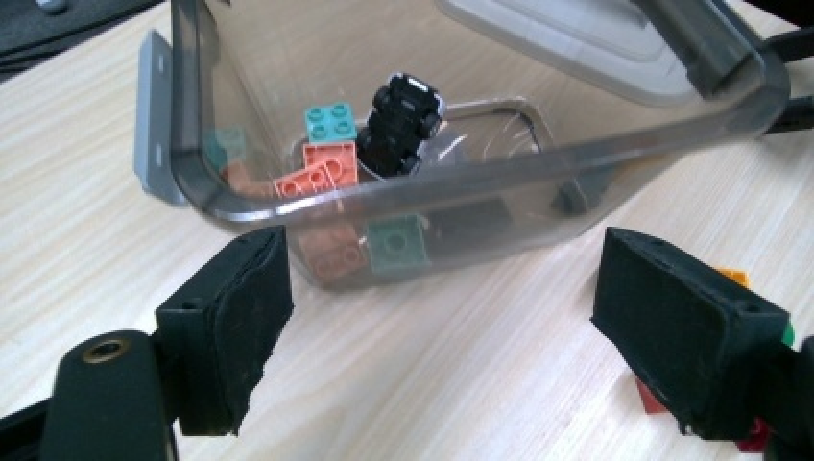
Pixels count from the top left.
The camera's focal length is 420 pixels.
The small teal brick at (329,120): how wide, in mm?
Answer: Roughly 33 millimetres.
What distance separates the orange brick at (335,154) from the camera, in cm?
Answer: Roughly 26 centimetres.
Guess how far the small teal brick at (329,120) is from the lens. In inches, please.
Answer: Roughly 11 inches.
